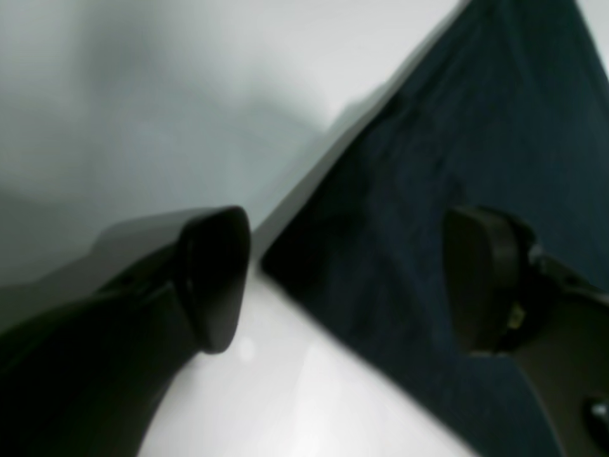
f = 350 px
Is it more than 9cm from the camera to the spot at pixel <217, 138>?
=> Yes.
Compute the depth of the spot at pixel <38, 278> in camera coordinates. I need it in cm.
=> That's 11.6cm.
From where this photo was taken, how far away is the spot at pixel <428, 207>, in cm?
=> Maybe 18.3cm.
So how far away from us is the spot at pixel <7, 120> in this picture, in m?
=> 0.117m.
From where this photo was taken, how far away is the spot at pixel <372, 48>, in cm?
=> Looks like 17.9cm.
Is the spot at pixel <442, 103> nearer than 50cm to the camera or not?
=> Yes.
